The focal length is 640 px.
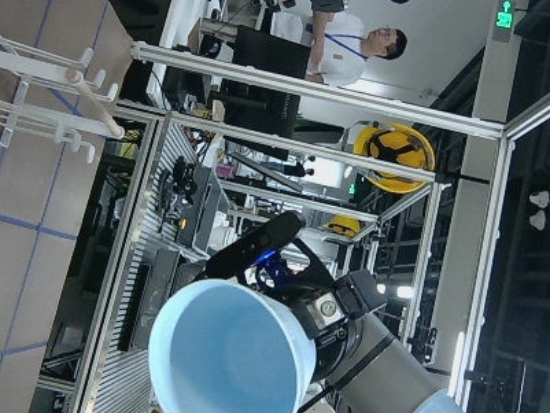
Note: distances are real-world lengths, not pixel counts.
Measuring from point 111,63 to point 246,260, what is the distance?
1033 millimetres

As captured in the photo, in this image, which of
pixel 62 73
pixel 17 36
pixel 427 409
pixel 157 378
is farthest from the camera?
pixel 17 36

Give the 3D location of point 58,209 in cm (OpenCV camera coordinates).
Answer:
(-43.7, 0.5, 129.3)

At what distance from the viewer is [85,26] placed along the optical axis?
120.5 centimetres

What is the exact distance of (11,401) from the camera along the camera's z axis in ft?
4.22

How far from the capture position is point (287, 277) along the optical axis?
1.590 feet

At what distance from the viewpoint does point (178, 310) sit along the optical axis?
0.32 metres

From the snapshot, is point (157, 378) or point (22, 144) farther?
point (22, 144)

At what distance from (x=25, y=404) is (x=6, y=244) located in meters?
0.46

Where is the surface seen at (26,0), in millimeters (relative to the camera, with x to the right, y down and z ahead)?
(-372, -309, 958)

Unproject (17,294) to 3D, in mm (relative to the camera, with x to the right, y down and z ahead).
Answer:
(-477, 162, 1190)

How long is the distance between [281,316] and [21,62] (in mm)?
593

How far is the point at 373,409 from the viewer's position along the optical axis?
54.7cm

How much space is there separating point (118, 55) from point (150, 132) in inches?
25.32

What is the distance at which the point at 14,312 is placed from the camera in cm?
119.5

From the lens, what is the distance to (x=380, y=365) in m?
0.55

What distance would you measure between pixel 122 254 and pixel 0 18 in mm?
1167

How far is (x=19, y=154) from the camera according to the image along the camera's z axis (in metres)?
1.06

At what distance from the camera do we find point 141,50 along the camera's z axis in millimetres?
1482

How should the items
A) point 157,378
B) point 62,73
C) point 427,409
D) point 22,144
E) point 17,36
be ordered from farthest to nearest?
point 22,144
point 17,36
point 62,73
point 427,409
point 157,378

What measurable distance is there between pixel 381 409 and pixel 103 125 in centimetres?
61.8

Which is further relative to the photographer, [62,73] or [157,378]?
[62,73]
